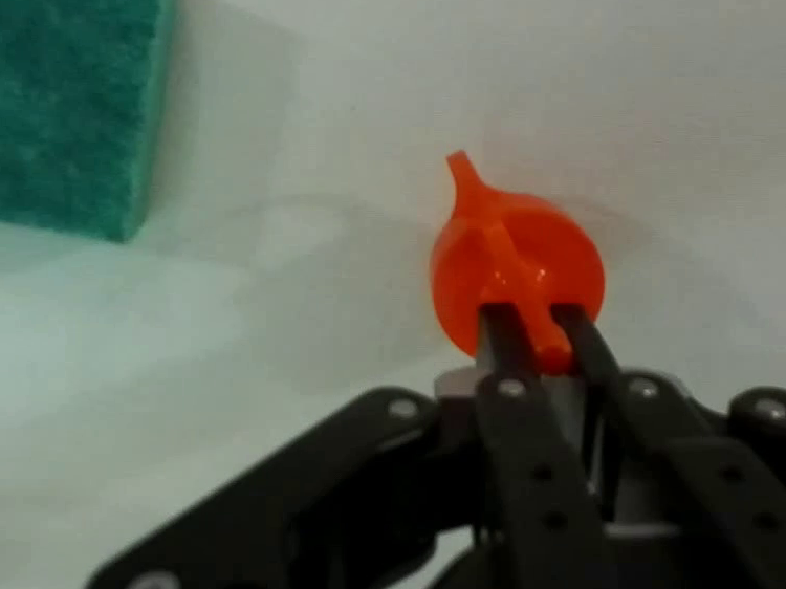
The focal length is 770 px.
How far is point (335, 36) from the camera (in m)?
0.191
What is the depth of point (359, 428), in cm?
11.5
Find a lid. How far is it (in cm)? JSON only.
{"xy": [517, 258], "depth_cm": 17.9}
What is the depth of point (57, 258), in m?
0.200
